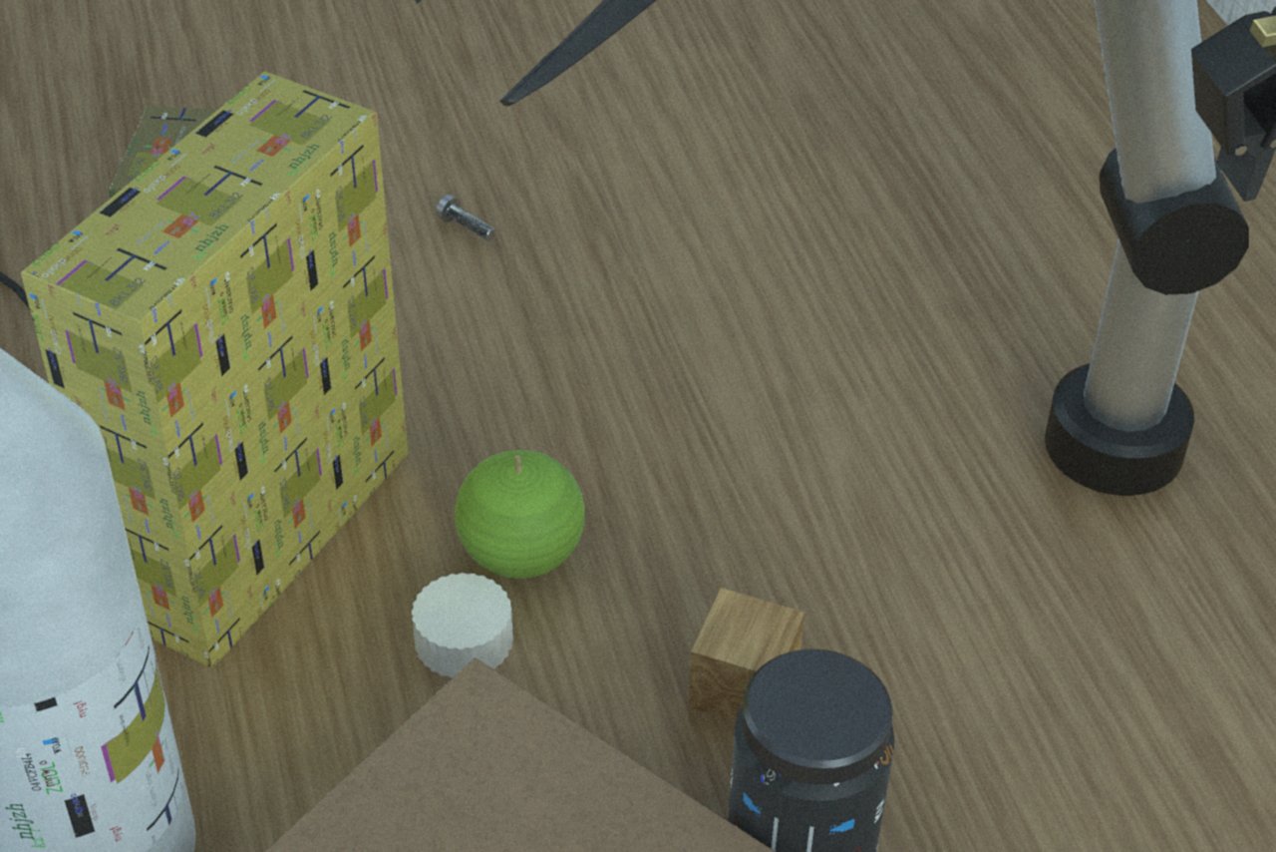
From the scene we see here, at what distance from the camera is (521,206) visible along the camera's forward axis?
120.6cm

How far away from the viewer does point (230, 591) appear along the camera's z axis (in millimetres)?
947

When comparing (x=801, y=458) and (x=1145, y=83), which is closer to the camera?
(x=1145, y=83)

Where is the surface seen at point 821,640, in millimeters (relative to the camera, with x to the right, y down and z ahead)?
(87, 101, 975)

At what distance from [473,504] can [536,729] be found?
5.30 inches

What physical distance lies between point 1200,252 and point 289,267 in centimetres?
40.9

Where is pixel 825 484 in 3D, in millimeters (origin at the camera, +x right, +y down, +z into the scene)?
(95, 30, 1049)

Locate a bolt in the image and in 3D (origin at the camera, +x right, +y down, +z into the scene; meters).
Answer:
(455, 213), at (-0.105, -0.122, 1.185)

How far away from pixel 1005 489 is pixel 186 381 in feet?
1.390

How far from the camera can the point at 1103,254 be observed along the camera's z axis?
1181 mm

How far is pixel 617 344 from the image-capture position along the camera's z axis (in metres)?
1.122

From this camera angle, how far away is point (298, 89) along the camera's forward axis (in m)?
0.919

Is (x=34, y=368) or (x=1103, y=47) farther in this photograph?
(x=34, y=368)

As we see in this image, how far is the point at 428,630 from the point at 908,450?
0.906 feet

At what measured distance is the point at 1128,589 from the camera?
3.284ft

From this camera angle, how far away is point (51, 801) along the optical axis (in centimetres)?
79.0

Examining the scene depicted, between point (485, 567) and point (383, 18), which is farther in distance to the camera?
point (383, 18)

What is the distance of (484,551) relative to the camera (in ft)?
3.184

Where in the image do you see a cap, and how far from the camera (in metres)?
(462, 623), 0.952 metres
